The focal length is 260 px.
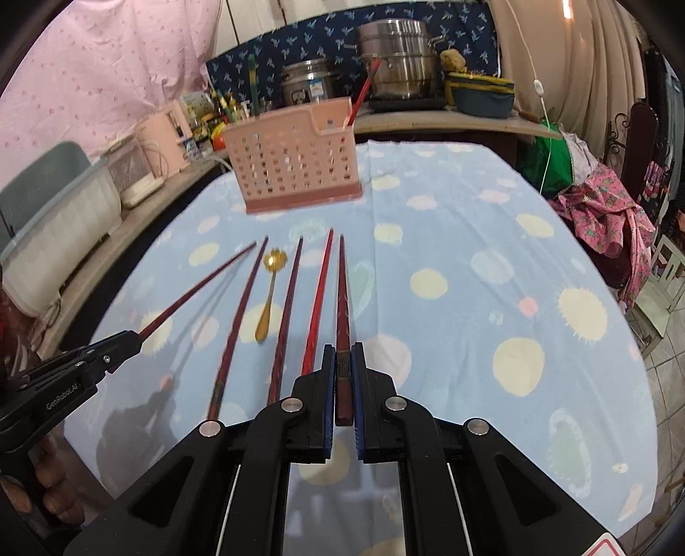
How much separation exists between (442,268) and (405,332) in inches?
3.15

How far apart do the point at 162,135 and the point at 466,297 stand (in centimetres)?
93.8

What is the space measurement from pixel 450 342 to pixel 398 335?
41 mm

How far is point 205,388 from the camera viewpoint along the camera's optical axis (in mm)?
192

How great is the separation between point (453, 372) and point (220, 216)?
1.374 feet

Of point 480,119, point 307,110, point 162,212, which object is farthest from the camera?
point 480,119

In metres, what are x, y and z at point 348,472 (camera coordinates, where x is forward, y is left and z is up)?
(0.135, -0.002, -0.114)

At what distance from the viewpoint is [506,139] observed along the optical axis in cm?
66.1

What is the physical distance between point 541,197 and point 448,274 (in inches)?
10.29

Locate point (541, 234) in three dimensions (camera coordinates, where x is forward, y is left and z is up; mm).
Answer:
(250, -237, 64)

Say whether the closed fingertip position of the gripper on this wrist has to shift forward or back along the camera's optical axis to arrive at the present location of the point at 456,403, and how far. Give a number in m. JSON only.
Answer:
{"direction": "forward", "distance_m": 0.024}

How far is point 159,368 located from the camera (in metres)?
0.212

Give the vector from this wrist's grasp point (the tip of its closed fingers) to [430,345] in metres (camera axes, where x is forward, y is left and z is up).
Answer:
(0.060, -0.063, -0.007)

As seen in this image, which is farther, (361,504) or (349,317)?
(349,317)

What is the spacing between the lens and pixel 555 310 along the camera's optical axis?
0.591ft

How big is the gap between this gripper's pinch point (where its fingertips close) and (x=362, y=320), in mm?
89

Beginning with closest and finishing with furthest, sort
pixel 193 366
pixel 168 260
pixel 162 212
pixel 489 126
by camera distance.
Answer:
pixel 193 366, pixel 168 260, pixel 162 212, pixel 489 126

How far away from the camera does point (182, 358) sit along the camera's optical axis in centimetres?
21.9

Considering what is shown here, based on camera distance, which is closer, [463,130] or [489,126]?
[489,126]

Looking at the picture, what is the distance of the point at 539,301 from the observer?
0.626ft

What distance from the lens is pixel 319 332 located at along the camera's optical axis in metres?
0.216

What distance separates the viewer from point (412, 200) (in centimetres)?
34.1

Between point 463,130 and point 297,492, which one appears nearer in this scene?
point 297,492

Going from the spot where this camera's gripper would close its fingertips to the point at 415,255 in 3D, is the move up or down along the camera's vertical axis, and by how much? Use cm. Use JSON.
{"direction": "up", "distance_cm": 6.9}

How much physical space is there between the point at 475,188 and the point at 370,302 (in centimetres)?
26.5

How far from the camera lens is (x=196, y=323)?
9.80 inches

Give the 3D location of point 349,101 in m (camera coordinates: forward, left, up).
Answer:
(0.312, -0.008, 0.267)
